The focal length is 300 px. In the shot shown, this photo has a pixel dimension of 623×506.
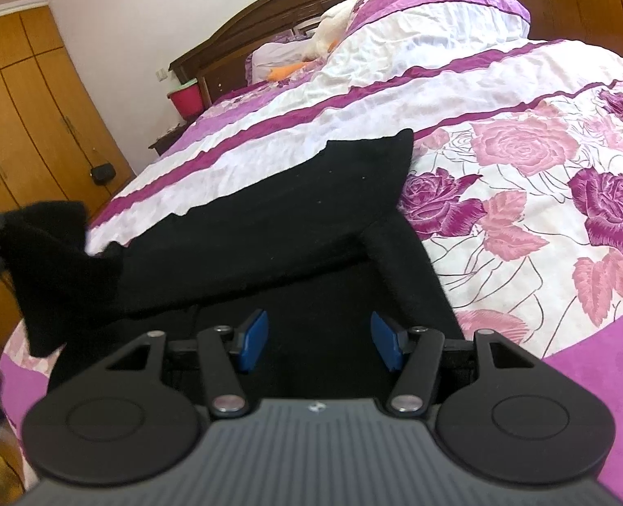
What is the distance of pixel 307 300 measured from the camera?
19.9 cm

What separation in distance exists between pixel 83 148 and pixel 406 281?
2722mm

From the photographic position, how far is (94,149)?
1.99 metres

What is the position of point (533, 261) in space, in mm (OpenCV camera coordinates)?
(132, 6, 146)

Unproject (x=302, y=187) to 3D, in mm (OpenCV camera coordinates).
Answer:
(-10, -69, 317)

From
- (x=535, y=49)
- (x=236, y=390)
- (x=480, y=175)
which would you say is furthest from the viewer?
(x=535, y=49)

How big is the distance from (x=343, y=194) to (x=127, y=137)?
9.093 feet

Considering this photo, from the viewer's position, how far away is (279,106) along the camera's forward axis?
731 mm

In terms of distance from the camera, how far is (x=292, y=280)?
0.22 m

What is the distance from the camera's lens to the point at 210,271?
0.26 meters

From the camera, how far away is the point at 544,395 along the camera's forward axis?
0.05 meters

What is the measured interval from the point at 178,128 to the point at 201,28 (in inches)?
31.60

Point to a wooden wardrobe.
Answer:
(28, 113)

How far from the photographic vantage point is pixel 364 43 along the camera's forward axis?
0.68 m

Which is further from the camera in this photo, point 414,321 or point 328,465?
point 414,321

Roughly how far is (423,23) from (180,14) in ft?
6.43

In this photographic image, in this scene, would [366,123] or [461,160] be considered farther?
[366,123]

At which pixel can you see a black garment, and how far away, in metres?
[273,219], 0.288 metres

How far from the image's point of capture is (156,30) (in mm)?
1627
